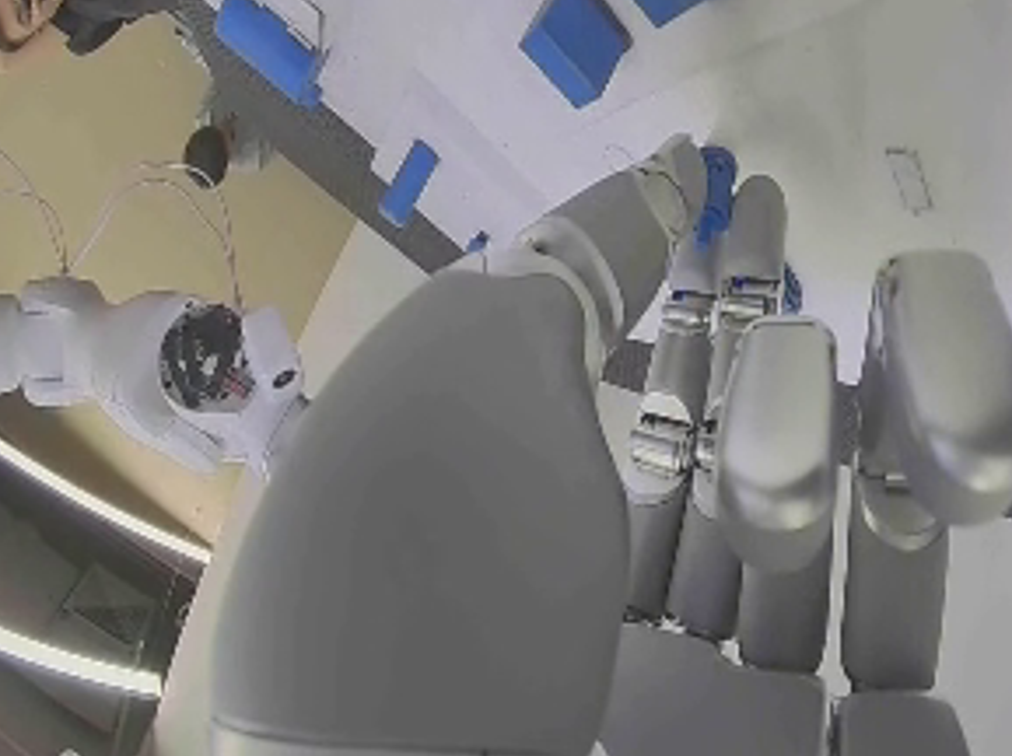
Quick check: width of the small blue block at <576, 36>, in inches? 0.9 inches
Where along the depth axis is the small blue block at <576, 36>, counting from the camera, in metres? 0.105 metres
